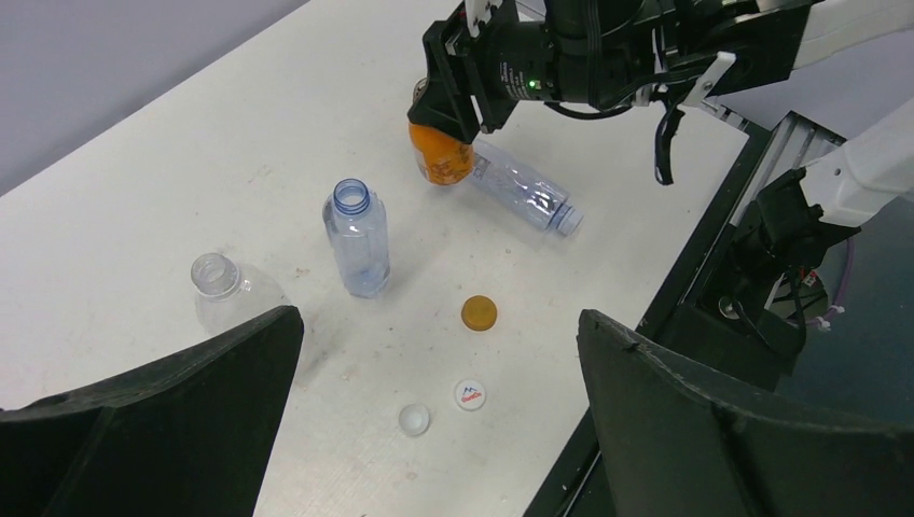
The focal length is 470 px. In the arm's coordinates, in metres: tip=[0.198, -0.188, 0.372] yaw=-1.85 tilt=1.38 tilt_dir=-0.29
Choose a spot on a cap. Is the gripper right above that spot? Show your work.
Cap: at (481, 312)
Spot straight below the gripper: (417, 452)
Offset right in the picture ≈ 0.065 m
Offset up in the picture ≈ 0.150 m
Picture right, in the arm's axes = (cos(yaw), sin(yaw)) = (cos(-1.85), sin(-1.85)) = (-0.276, -0.961)
Picture up, in the arm's axes = (-sin(yaw), cos(yaw)) = (0.961, -0.276)
Move = offset right × picture right + offset up × picture up = 0.065 × (-0.276, -0.961) + 0.150 × (0.961, -0.276) = (0.126, -0.104) m
Target = tip + move = (0.198, -0.188) + (0.126, -0.104) = (0.324, -0.292) m
Distance to move = √(0.126² + (-0.104)²) = 0.163 m
Lined up (within 0.02 m)? 0.163 ≥ 0.02, so no
